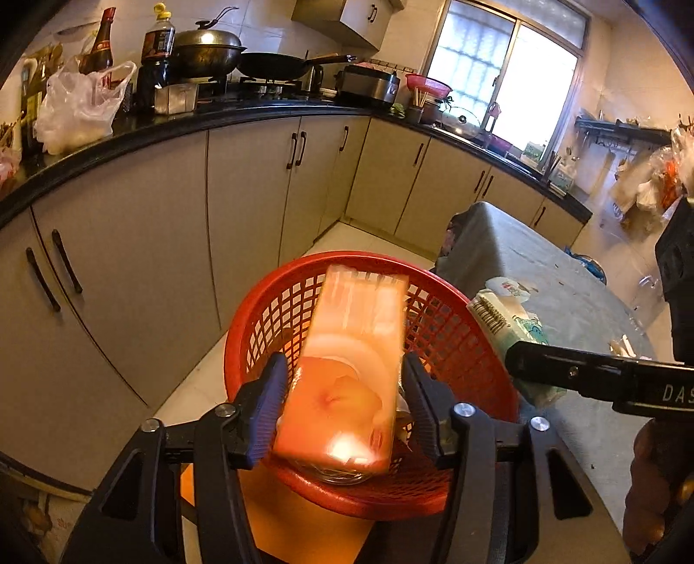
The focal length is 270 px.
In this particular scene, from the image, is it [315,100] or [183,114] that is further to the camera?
[315,100]

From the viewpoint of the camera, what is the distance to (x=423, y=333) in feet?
0.82

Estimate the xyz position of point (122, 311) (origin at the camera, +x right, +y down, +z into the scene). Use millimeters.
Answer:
(-467, 47, 412)

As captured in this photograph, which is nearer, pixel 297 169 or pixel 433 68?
pixel 297 169

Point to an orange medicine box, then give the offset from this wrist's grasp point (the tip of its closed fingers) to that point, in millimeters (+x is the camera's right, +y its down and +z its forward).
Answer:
(347, 347), offset (1, -11, -25)

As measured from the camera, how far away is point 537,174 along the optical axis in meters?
1.41

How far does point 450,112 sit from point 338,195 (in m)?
1.07

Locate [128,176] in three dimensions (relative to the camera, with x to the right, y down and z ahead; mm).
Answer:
(-369, -192, 310)

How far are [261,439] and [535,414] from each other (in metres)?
0.20

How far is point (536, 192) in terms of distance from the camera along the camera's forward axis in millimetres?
1136

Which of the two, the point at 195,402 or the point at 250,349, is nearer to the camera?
the point at 250,349

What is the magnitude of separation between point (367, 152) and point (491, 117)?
97.1 centimetres

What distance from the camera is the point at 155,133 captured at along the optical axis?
31.3 centimetres

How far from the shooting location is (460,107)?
1.49 meters

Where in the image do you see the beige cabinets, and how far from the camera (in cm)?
(152, 260), 45.7 cm

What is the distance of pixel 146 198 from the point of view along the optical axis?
1.226ft

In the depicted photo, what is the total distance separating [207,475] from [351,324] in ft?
0.26

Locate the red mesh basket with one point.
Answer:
[260, 313]

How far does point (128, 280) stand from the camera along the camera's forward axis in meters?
0.41

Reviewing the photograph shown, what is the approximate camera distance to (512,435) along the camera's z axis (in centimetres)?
6.2

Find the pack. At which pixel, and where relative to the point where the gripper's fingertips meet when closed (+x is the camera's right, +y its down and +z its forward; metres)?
(508, 317), offset (0.094, -0.019, 0.001)
